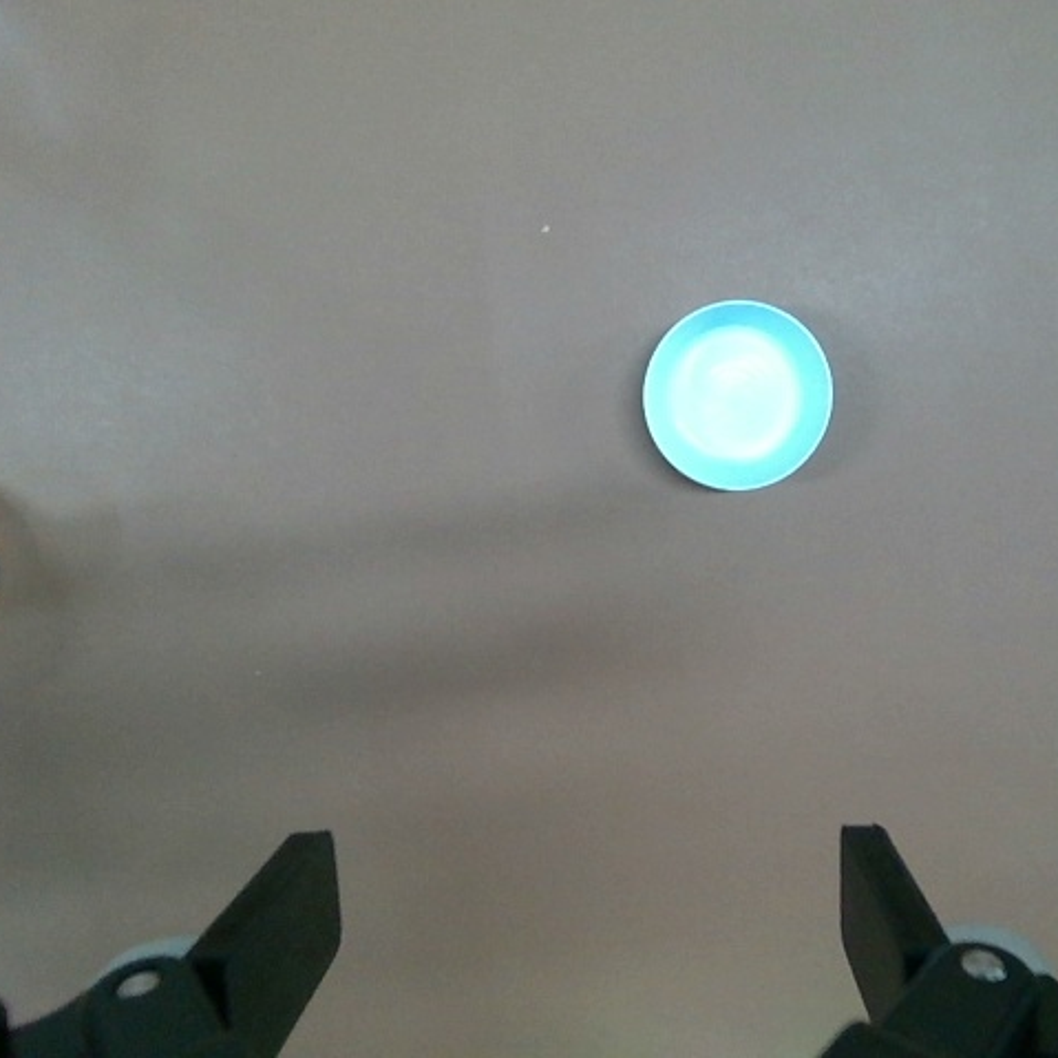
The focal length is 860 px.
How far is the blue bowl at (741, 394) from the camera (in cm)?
56.4
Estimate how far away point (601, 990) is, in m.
0.674
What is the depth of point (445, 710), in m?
0.638
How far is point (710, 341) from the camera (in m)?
0.573
